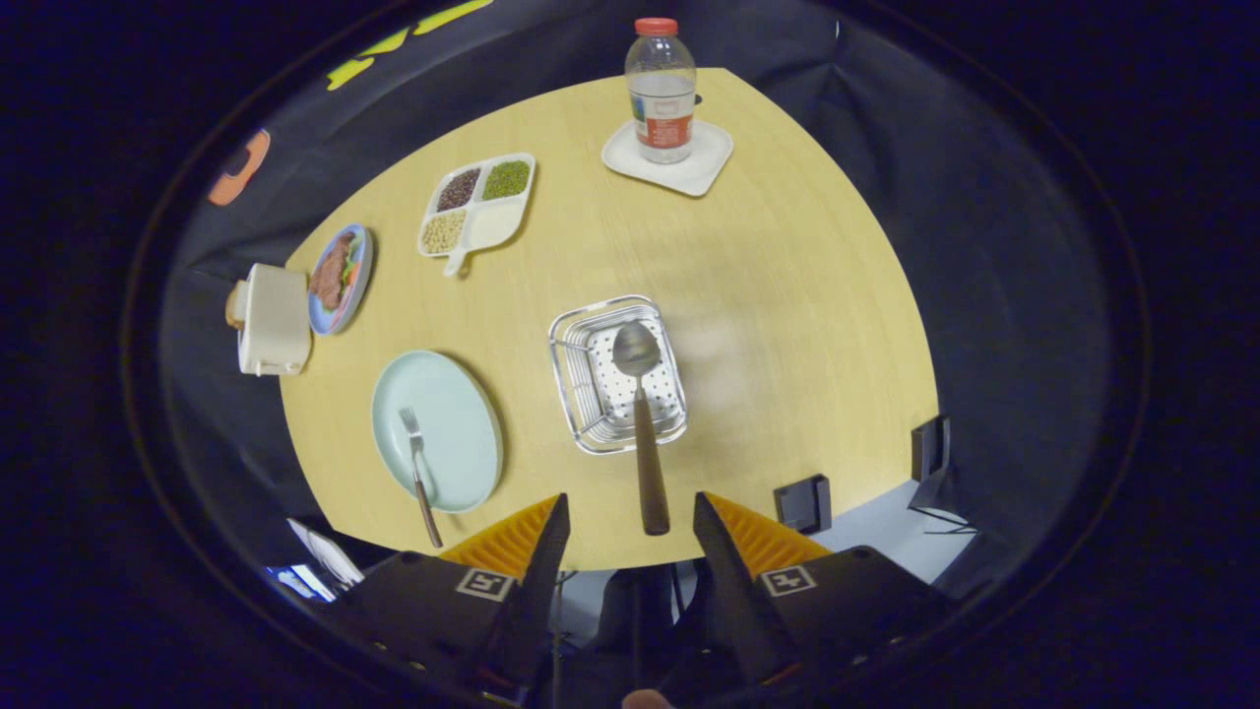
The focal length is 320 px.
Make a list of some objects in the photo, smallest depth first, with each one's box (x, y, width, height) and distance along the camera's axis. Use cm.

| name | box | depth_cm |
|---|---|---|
| black plastic part | [774, 474, 58, 61] | 24.5 |
| white divided tray | [549, 295, 138, 160] | 27.5 |
| white square plate | [601, 119, 132, 78] | 28.9 |
| light green plate | [371, 351, 131, 162] | 29.9 |
| white divided tray | [417, 153, 119, 123] | 30.4 |

